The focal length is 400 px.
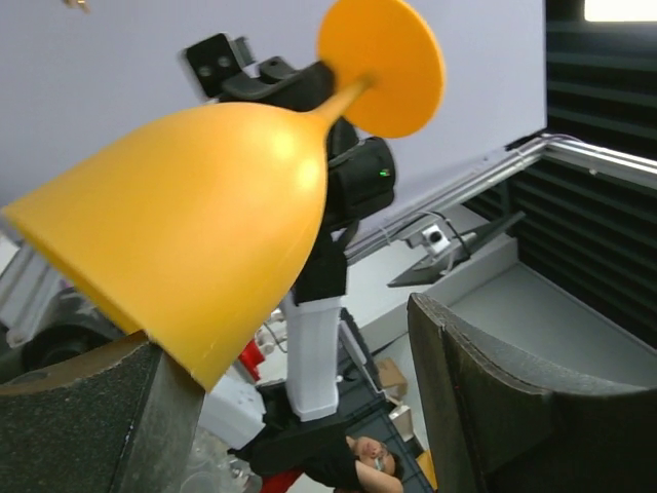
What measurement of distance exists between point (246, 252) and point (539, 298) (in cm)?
296.9

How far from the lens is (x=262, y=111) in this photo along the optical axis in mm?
142

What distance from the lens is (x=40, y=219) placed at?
9.8 centimetres

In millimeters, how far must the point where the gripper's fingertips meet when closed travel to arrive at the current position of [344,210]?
252

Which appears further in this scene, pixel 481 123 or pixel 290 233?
pixel 481 123

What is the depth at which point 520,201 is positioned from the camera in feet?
8.723

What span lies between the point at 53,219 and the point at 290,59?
0.589 metres

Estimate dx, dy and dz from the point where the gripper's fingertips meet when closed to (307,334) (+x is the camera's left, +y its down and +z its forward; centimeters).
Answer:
(2.0, 7.0, 28.5)

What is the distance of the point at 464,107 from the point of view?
72.1 cm

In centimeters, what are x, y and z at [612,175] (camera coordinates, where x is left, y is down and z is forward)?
(-48.6, -13.3, 69.1)

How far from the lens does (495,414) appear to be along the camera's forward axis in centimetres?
7.2

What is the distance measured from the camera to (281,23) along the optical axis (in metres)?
0.593

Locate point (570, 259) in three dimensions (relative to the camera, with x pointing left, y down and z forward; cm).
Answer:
(-148.9, 4.6, 249.9)

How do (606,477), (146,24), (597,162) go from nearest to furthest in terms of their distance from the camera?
(606,477), (146,24), (597,162)

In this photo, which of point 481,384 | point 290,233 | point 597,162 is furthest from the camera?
point 597,162

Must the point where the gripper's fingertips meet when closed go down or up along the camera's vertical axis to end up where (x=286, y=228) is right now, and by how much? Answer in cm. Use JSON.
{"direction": "up", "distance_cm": 2.6}

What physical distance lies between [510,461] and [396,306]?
98.37 inches

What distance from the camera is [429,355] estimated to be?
0.116 meters

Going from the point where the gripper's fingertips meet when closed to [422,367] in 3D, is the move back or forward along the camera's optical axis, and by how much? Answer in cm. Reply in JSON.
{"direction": "back", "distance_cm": 2.4}

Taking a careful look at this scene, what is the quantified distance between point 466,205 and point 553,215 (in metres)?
0.956

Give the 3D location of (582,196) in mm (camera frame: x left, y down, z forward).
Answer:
(-1372, -303, 2186)

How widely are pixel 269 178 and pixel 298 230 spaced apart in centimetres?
1.9

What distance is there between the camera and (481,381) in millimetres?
77

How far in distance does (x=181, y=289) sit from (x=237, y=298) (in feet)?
0.056

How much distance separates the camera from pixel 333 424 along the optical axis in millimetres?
484

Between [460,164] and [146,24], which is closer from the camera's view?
[146,24]
